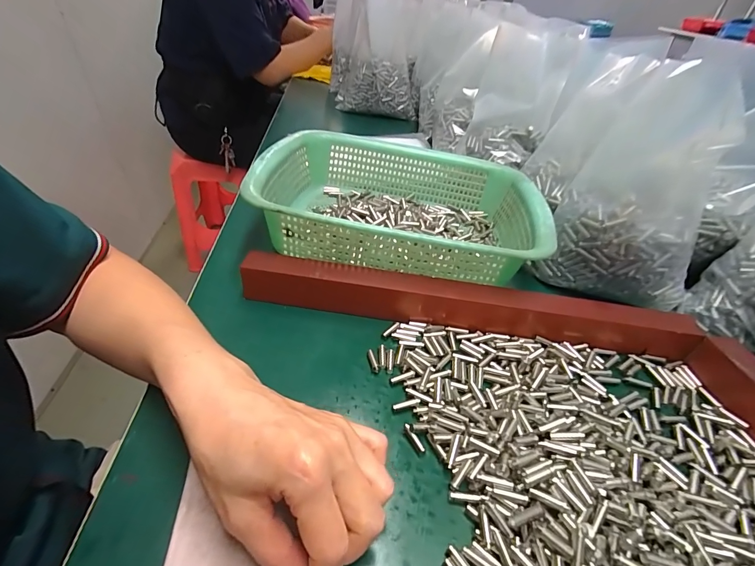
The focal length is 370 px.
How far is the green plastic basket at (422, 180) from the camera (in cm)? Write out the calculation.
Endpoints: (241, 183), (556, 230)
Actual span ≈ 35.7 cm
Apparent span = √((556 − 241)² + (230 − 183)²) = 318 px
Distance = focal length × actual span ÷ apparent span = 370 × 35.7 ÷ 318 = 41.5 cm
